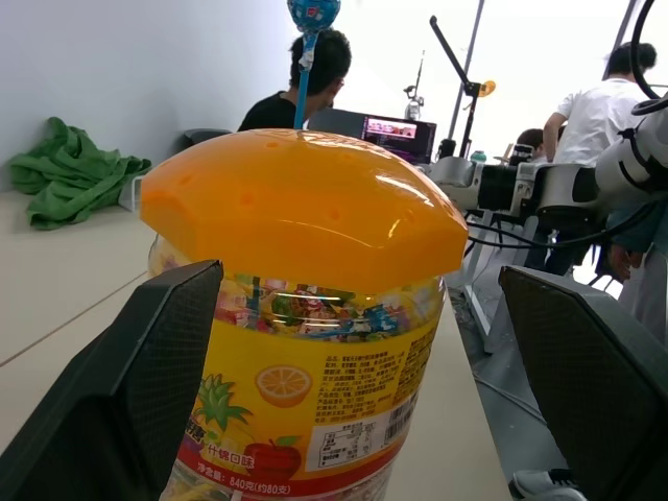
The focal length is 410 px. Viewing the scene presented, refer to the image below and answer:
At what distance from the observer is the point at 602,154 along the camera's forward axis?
14.94 inches

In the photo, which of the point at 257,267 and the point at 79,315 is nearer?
the point at 257,267

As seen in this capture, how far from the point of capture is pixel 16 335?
0.353 m

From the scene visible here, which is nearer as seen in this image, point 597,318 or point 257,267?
point 597,318

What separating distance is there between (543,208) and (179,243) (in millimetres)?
393

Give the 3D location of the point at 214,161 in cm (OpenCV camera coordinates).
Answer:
(-3.9, -3.2, 14.4)

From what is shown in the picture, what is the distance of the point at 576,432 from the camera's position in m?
0.070

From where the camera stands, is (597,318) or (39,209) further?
(39,209)

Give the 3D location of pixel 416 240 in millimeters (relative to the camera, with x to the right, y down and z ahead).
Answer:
(29, -4, 132)

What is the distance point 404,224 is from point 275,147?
0.177ft

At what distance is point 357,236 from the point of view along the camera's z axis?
0.123m

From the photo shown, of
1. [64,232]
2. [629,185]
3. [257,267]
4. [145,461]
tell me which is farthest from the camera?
[64,232]

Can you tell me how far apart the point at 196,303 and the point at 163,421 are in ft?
0.079

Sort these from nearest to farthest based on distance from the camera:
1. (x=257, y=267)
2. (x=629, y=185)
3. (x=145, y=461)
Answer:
(x=145, y=461), (x=257, y=267), (x=629, y=185)

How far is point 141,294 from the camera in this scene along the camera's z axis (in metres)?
0.071

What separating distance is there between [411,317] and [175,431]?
0.301 ft

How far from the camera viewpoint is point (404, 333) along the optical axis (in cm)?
14.4

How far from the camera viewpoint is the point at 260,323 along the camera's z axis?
0.130 metres

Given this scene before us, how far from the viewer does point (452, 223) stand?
146 mm

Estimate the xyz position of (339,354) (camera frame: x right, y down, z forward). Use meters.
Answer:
(0.004, 0.033, 0.135)

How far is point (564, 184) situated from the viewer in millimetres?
409

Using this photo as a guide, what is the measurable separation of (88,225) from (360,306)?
64.0cm
